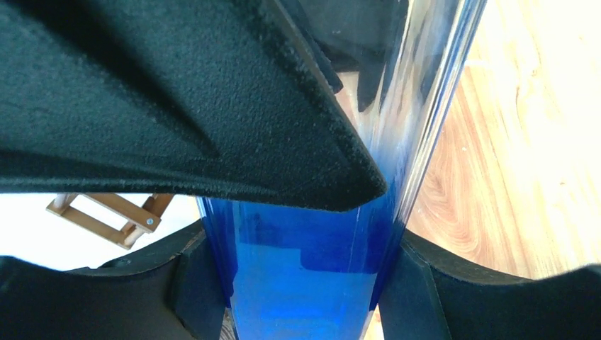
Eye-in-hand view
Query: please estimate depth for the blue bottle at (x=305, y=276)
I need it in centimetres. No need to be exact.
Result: It's 10 cm away.
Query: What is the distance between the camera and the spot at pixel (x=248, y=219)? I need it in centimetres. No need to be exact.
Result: I'd estimate 8 cm.
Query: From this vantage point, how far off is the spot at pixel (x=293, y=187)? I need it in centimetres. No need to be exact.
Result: Looks like 6 cm.
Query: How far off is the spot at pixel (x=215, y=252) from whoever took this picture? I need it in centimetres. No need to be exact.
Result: The camera is 10 cm from the spot at pixel (x=215, y=252).
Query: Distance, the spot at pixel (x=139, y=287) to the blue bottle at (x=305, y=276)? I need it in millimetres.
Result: The distance is about 51 mm.
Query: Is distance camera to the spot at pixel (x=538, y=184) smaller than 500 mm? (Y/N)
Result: Y
